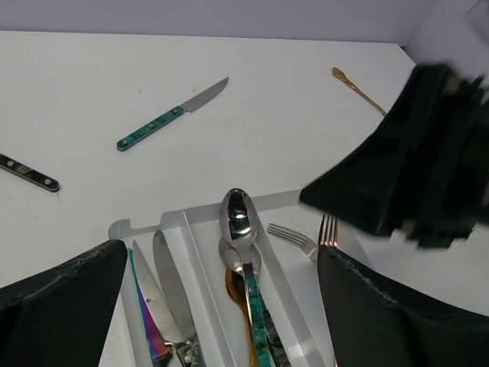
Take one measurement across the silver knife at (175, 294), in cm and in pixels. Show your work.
Real span ≈ 11.3 cm
Opposite edges: (154, 235), (190, 337)
Span in pixels = √((190 - 154)² + (337 - 235)²) = 108 px
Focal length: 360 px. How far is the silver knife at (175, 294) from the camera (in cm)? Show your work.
Depth = focal length × real span / span in pixels = 360 × 11.3 / 108 = 37.7 cm
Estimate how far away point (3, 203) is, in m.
0.36
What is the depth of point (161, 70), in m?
0.55
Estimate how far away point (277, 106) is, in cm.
56.4
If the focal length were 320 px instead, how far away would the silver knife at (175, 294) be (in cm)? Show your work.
Depth = focal length × real span / span in pixels = 320 × 11.3 / 108 = 33.5 cm
